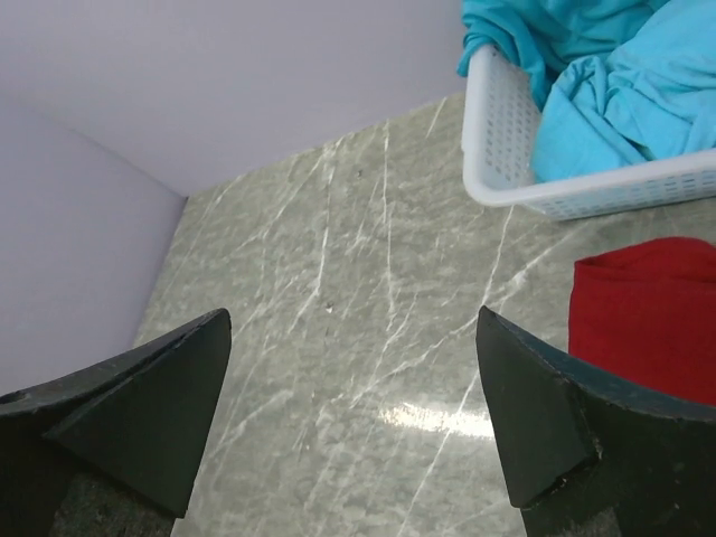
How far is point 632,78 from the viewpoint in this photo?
364 millimetres

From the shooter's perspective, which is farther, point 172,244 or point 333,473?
point 172,244

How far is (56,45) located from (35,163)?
25.2cm

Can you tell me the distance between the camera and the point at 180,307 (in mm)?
773

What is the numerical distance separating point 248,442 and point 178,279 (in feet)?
1.33

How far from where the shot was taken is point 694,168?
10.05 inches

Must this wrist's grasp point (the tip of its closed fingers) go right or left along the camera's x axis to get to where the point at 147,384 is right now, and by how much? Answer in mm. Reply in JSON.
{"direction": "left", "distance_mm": 42}

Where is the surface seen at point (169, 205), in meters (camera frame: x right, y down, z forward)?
(-0.440, -0.137, 0.979)

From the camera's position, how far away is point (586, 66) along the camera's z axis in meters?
0.40

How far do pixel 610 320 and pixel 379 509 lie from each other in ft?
0.87

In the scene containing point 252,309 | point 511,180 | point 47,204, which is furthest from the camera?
point 47,204

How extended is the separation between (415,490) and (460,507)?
44mm

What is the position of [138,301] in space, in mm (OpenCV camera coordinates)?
(-468, 71, 896)

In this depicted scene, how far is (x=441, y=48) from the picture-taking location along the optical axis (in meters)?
0.52

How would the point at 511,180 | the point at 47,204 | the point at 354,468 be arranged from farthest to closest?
the point at 47,204, the point at 354,468, the point at 511,180

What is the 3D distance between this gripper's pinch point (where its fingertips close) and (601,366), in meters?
0.19

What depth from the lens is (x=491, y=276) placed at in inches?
16.70

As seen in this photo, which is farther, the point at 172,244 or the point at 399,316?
the point at 172,244

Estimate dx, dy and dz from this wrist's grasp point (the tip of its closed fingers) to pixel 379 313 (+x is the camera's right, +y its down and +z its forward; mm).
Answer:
(20, 34, 341)

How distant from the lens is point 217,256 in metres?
0.77

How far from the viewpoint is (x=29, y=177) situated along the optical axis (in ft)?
2.54

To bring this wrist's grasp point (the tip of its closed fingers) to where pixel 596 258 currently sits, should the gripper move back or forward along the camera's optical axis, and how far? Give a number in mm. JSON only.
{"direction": "forward", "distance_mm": 154}

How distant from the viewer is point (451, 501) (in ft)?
1.18

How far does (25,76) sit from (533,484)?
92.8 centimetres

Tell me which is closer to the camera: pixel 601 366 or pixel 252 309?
pixel 601 366

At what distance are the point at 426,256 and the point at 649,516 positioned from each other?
425 millimetres

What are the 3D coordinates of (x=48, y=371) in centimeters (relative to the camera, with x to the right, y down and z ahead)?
(-55.7, 18.5, 76.3)
